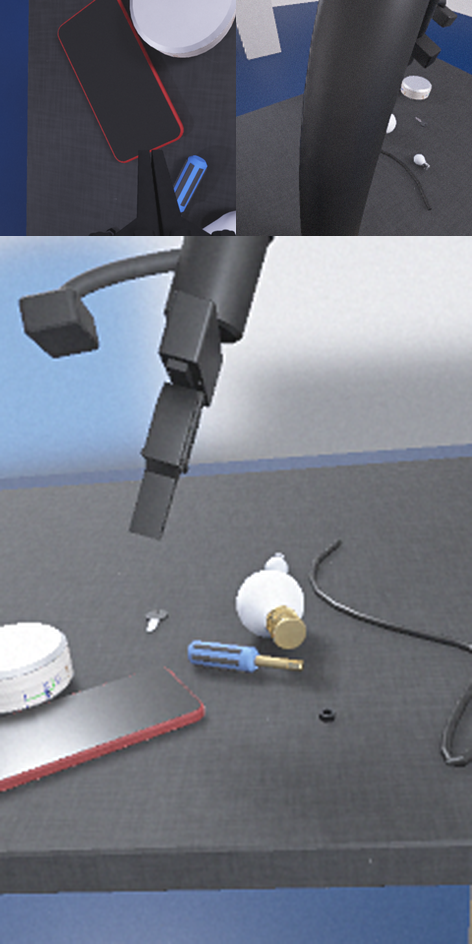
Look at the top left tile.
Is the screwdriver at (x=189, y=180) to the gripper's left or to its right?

Easy: right.

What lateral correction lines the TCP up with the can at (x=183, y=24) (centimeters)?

Close to 3.1 cm right.

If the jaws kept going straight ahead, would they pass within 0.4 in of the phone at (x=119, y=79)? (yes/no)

no

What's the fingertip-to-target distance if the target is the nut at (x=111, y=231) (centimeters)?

About 16.9 cm.

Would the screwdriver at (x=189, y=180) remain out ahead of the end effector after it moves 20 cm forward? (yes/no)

no

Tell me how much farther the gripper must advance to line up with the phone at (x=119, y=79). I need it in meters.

0.129 m from the fingertips.

